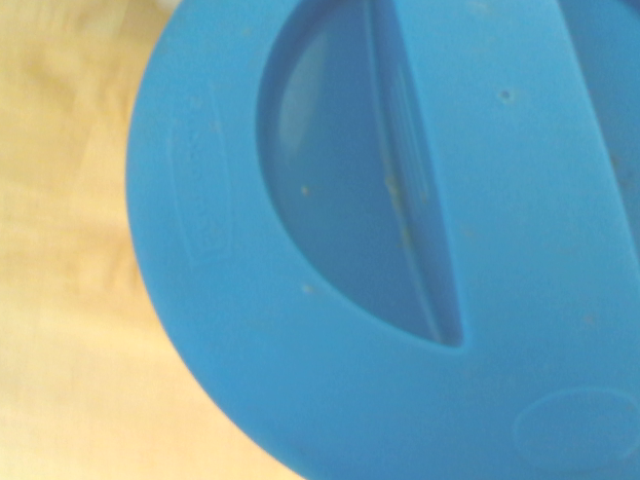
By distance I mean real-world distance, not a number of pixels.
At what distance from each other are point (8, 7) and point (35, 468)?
0.270m

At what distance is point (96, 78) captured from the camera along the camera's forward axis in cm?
37.5

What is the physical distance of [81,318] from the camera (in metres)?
0.366

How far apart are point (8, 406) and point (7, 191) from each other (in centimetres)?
12.4

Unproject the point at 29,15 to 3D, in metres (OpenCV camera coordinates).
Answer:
(-0.174, -0.134, 0.375)

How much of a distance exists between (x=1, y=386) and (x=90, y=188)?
0.124 meters

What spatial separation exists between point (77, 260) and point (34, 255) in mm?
25

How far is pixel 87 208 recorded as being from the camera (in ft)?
1.215

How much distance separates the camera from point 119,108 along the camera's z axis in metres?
0.374

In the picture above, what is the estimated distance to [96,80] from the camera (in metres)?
0.375

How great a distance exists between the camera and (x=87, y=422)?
1.188 ft

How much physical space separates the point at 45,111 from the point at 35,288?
0.343ft

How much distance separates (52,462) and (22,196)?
15.4cm

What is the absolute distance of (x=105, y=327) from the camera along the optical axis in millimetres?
366

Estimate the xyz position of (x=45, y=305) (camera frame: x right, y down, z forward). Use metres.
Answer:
(-0.159, 0.038, 0.367)

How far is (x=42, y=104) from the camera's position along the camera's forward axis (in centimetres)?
37.4

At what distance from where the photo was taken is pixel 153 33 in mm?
376

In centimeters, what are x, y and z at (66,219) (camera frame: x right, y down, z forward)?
(-14.9, -1.2, 37.0)
